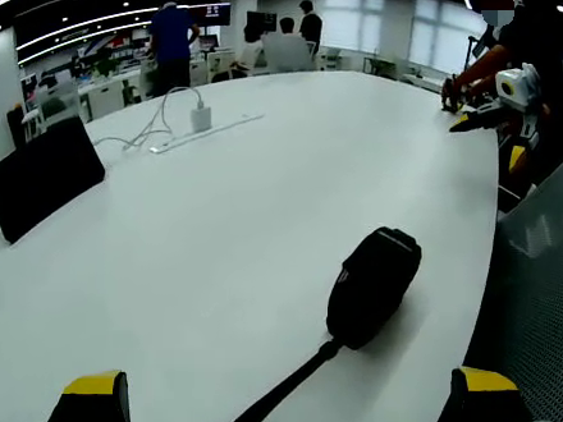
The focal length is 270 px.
The distance from the camera to pixel 305,96 is 867 mm.
In terms of distance to the camera, between pixel 445,223 and pixel 335,399 the larger belongs to pixel 445,223.
From the camera, pixel 358,51 is more distant than pixel 320,117 by 3722 mm.
